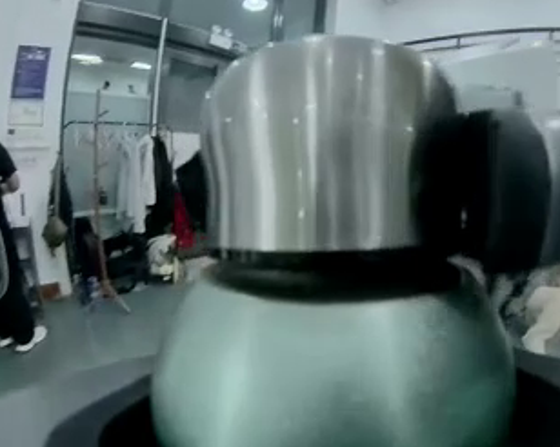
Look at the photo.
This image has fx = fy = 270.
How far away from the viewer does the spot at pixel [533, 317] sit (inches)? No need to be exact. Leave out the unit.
61
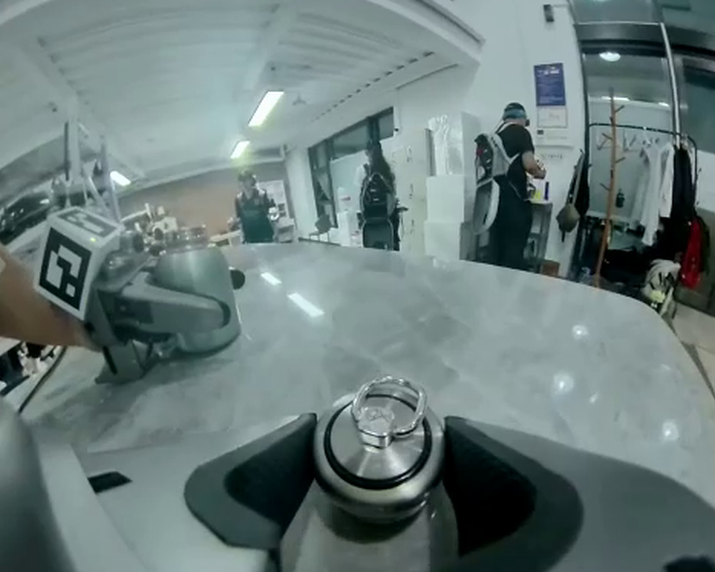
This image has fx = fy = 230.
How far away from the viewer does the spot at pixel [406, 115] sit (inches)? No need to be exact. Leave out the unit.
115
